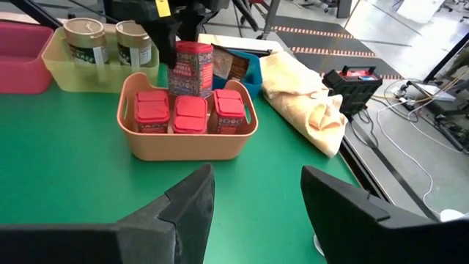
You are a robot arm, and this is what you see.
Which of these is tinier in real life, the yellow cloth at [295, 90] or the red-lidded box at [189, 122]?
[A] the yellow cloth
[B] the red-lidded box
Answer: B
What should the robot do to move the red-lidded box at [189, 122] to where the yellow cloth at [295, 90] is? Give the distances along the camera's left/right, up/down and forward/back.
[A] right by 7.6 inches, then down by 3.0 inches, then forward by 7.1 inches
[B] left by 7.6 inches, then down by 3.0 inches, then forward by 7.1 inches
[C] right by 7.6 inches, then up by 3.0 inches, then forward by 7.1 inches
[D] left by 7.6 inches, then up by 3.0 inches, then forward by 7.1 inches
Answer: C
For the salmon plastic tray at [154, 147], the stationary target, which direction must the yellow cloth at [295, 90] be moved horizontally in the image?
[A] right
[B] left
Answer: B
